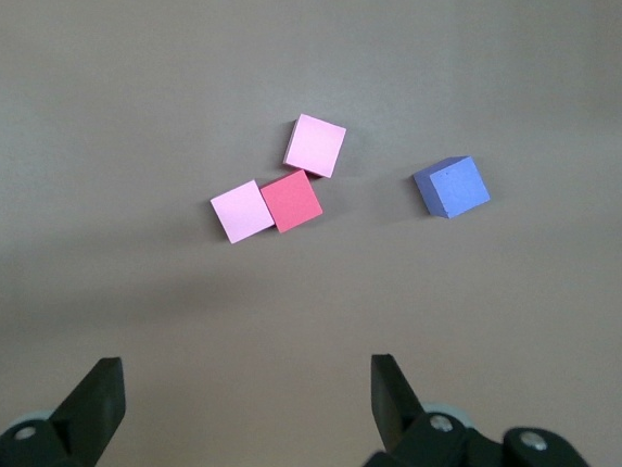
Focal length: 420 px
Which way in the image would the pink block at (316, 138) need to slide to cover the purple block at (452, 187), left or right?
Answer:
Right.
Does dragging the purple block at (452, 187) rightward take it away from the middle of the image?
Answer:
Yes.
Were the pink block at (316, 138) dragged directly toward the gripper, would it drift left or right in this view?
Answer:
Left.
